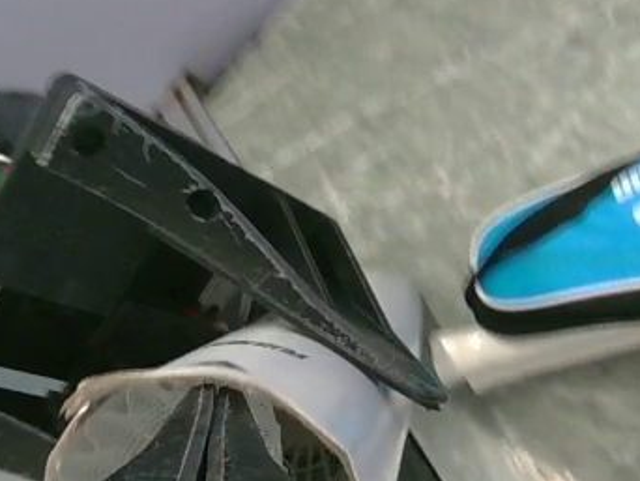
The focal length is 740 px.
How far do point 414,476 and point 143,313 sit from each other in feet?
1.014

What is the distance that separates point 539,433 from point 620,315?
108mm

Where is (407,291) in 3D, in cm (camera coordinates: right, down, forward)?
(6.0, 3.6, 52.5)

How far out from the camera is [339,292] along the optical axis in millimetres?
216

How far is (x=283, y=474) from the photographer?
0.095 metres

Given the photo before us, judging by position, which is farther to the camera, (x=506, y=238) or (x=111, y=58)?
(x=111, y=58)

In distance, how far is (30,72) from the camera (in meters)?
0.652

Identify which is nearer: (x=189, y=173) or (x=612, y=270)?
(x=189, y=173)

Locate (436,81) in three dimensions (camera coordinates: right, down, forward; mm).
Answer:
(85, -117, 572)

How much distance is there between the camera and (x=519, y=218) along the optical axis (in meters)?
0.448

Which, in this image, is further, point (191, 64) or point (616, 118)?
point (191, 64)

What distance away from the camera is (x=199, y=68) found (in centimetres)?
73.3

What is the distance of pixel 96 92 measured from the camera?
17.9 centimetres

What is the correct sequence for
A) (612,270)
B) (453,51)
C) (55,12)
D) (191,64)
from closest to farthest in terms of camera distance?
(612,270), (453,51), (55,12), (191,64)

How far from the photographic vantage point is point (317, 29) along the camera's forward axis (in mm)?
664

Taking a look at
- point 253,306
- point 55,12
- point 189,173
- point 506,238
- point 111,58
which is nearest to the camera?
point 189,173

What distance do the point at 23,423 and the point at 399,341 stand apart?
0.360ft

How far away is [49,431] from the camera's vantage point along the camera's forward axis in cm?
20.3

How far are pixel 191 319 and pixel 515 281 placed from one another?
23.2 cm

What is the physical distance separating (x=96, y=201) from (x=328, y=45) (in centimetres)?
47.7

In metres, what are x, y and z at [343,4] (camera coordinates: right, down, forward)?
(0.018, -0.200, 0.654)

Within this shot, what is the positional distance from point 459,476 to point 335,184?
246 mm

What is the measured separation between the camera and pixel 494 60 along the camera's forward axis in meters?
0.550
